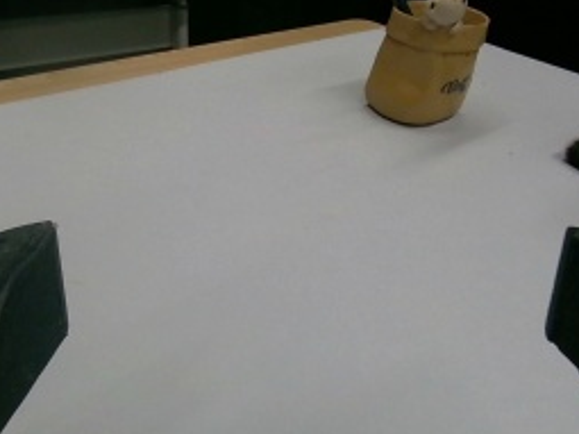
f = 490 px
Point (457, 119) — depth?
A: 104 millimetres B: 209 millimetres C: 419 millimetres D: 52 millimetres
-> C
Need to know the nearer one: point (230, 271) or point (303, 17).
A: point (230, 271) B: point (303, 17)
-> A
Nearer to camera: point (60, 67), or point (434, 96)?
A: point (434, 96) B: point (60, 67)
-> A
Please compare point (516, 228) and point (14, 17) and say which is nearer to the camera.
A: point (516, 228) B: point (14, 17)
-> A
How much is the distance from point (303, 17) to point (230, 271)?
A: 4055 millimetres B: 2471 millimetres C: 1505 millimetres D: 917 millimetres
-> C
